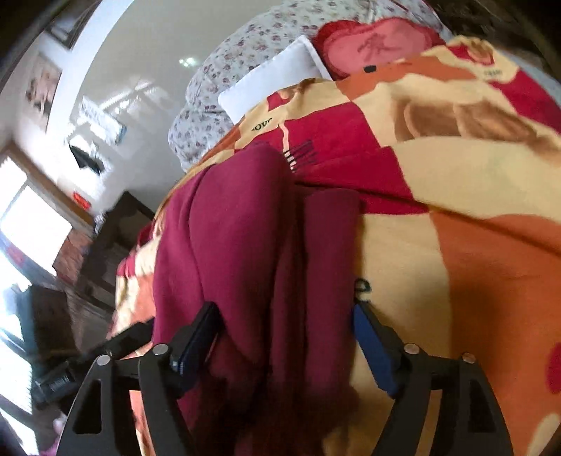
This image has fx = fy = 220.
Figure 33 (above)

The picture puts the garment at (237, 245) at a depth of 114 millimeters.
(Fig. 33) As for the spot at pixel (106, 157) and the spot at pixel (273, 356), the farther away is the spot at pixel (106, 157).
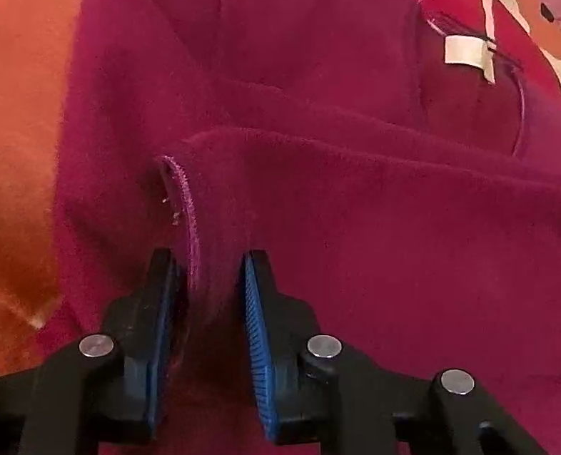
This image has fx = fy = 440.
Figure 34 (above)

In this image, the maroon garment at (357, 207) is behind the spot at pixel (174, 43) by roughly 35 millimeters.
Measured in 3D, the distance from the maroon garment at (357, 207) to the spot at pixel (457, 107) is 108 millimeters.
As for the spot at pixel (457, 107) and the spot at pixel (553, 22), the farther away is the spot at pixel (553, 22).
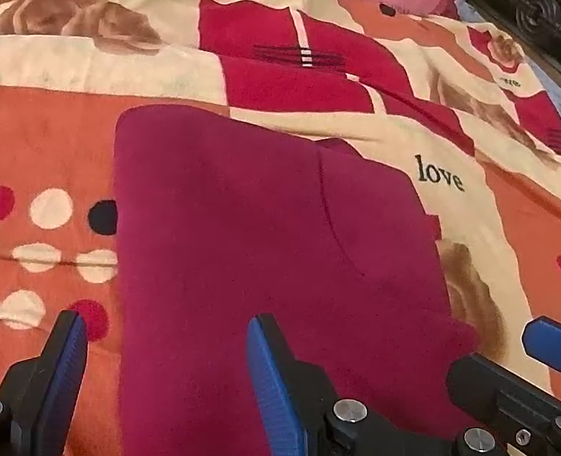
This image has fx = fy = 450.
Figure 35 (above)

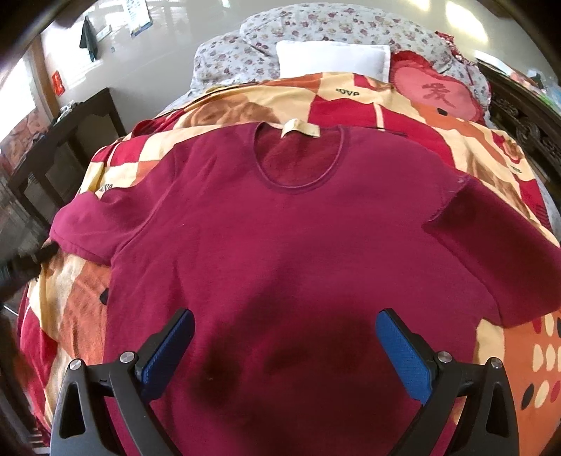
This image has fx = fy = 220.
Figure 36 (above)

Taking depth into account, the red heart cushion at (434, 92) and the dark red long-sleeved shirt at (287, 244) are 806 millimeters apart.
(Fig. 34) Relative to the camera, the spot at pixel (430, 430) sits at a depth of 76 millimeters.
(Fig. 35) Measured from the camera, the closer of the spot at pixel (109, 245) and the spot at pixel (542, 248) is the spot at pixel (109, 245).
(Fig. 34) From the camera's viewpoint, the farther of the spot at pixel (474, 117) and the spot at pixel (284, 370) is the spot at pixel (474, 117).
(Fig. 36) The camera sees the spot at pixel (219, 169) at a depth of 230 millimeters.
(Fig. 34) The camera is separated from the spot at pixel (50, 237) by 144 millimeters.
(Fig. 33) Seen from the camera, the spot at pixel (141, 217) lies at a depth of 1738 millimeters.
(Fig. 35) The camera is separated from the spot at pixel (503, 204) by 431 millimeters.
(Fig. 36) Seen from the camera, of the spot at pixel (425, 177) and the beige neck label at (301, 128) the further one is the beige neck label at (301, 128).
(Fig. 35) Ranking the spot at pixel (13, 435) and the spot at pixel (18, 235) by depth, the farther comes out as the spot at pixel (18, 235).
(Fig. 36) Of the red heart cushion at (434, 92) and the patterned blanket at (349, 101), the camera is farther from the red heart cushion.
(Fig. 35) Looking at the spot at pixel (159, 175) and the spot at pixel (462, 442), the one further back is the spot at pixel (159, 175).
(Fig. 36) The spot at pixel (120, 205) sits 221 millimeters from the camera.
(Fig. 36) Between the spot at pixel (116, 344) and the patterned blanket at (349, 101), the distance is 525 millimeters.
